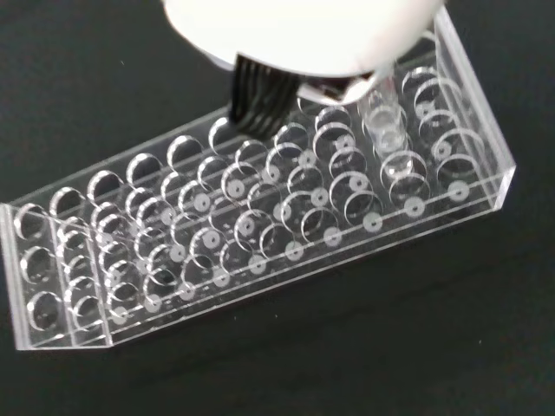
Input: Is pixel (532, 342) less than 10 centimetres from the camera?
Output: nope
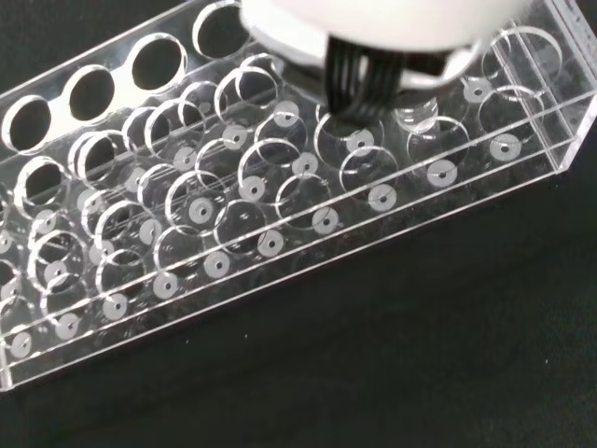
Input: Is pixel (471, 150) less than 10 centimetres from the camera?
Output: nope
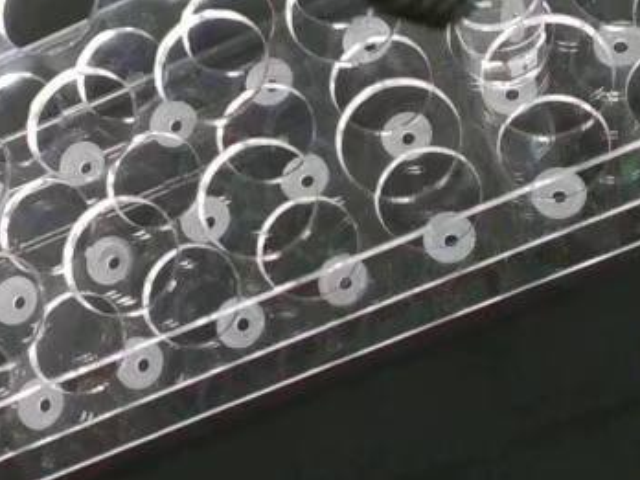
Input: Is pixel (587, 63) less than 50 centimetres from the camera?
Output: yep
